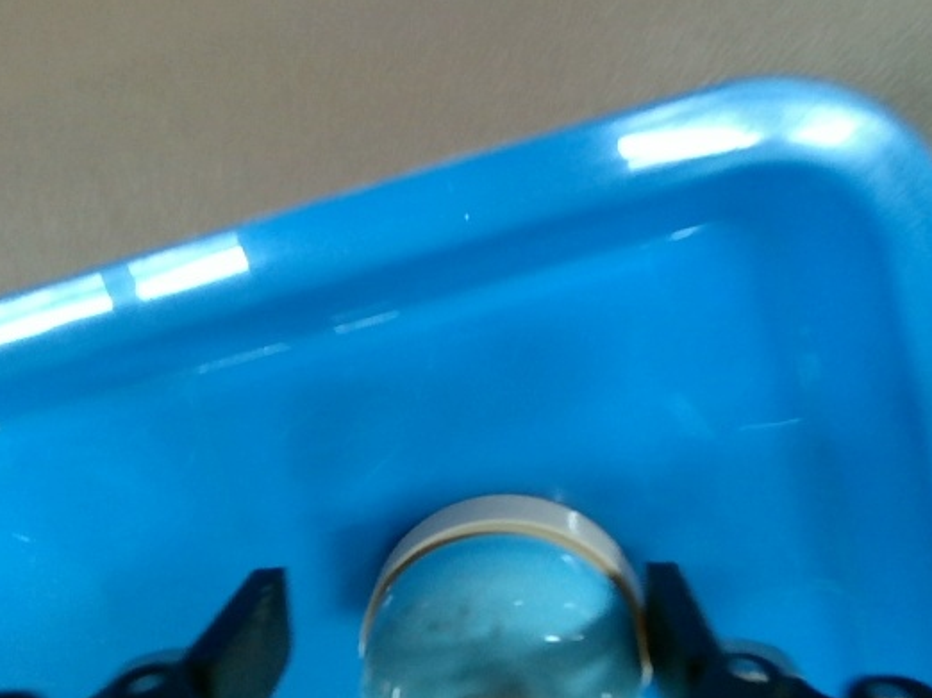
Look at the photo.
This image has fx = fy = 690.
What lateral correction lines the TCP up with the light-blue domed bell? Right: 9 mm
